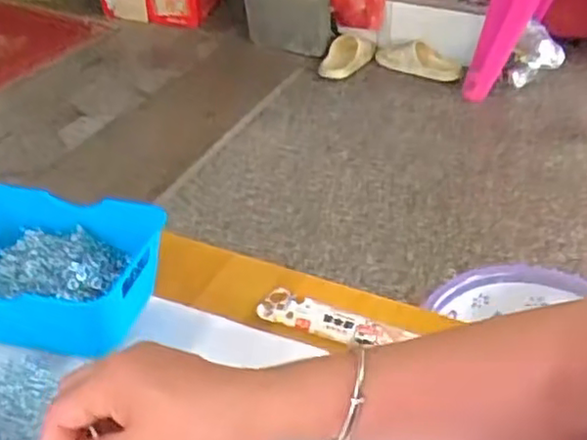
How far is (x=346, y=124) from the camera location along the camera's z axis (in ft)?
5.700

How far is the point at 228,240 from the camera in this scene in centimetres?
138.8

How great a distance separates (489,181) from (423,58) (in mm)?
538

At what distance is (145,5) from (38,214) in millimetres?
1931

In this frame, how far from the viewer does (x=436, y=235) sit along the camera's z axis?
138.1cm

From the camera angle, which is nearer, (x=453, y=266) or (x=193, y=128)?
(x=453, y=266)

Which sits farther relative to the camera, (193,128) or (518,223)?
(193,128)

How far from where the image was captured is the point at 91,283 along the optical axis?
1.535 feet

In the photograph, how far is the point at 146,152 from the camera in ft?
5.931

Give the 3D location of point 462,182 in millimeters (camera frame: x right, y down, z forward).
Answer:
(400, -89, 1542)

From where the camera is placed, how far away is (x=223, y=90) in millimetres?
2052

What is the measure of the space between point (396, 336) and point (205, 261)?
0.599 ft

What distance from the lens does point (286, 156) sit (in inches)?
63.44

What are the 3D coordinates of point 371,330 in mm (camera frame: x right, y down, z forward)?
(57, 81, 480)

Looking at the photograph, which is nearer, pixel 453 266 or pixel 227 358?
pixel 227 358

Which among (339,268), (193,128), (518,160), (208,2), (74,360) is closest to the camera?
(74,360)

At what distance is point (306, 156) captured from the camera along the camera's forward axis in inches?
63.27

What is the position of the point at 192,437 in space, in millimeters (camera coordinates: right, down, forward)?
(-51, 111, 344)

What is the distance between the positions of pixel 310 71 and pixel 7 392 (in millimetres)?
1572

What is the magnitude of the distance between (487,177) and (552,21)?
60.0cm

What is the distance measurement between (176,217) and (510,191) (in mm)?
752

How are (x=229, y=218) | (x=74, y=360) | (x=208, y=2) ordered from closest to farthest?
(x=74, y=360), (x=229, y=218), (x=208, y=2)

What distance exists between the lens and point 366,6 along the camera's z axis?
193.7 centimetres
